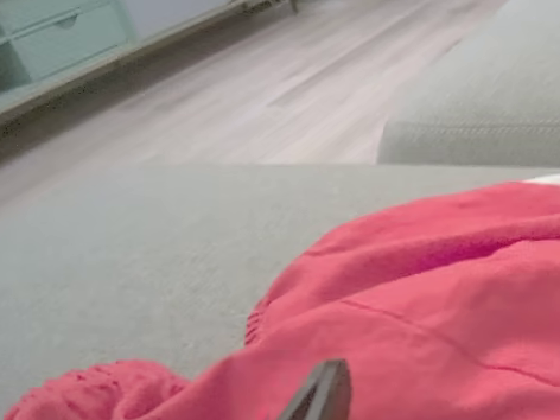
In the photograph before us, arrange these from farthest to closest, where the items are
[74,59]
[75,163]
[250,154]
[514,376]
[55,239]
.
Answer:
[74,59]
[75,163]
[250,154]
[55,239]
[514,376]

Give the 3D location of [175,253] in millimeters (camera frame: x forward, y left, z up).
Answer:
(374, 59, -27)

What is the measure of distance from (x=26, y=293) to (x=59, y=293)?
0.095 ft

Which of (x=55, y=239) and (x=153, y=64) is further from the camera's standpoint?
(x=153, y=64)

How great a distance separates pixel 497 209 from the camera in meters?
0.225

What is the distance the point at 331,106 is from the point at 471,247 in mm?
1663

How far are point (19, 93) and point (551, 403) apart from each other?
2366 millimetres

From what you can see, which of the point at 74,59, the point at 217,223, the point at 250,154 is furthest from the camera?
the point at 74,59

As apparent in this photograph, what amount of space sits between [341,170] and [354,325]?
277 mm

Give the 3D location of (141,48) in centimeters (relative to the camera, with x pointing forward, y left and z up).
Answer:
(261.0, 48.6, 59.1)

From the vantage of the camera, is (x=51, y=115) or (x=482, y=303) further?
(x=51, y=115)

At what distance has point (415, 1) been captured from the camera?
279.0 cm

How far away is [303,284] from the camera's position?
208 mm

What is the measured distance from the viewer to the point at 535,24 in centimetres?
64.2

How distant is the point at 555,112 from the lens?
48.9cm

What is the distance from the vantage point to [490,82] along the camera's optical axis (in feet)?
1.831

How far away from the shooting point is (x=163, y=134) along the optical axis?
2022mm

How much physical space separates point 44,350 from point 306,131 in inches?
55.08

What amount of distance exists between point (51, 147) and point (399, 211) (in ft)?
7.094

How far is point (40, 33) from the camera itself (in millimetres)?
2337

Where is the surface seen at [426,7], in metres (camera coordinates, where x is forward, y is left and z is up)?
(2.650, -0.629, 0.870)

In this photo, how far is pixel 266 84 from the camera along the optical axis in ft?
7.236

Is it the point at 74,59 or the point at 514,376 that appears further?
the point at 74,59
